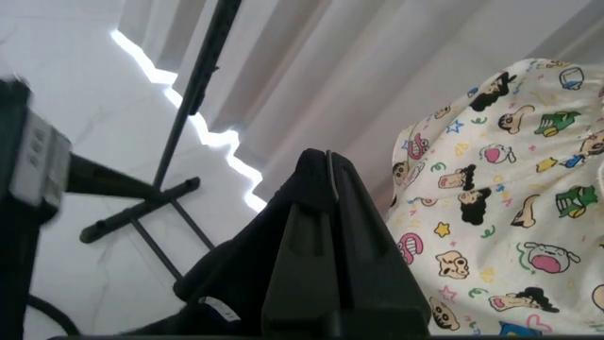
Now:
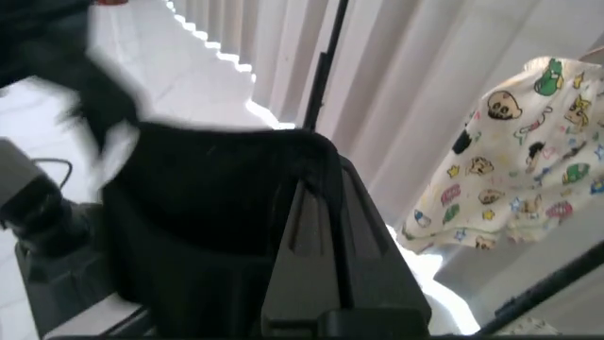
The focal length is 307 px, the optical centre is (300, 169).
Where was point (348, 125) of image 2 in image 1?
[244, 90]
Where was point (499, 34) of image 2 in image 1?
[433, 26]
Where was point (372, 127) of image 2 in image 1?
[272, 98]
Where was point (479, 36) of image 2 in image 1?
[412, 22]
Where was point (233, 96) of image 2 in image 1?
[88, 18]
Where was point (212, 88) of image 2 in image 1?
out of view
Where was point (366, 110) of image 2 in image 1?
[268, 78]
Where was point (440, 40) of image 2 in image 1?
[368, 13]
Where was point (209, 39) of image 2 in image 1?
out of view
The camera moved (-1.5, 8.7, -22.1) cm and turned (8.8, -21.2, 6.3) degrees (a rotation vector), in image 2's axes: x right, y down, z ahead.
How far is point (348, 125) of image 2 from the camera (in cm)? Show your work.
In image 1: (244, 90)
Lens distortion: small
Corrected for the turn = (244, 90) rotated by (-8.8, 21.2, -6.3) degrees = (353, 139)
Shift in y = 139 - 125 = 14 px
Pixels from centre = 139 - 169 = -30 px
Depth = (focal length · move down - pixels from centre · move ahead) / shift = (307 · 8.7 - (-30) · (-22.1)) / 14 = (2670.9 - 663) / 14 = 2007.9 / 14 = 143.4 cm
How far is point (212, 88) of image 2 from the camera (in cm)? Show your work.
In image 1: out of view, so can't triangulate
Estimated depth ≈ 185.7 cm
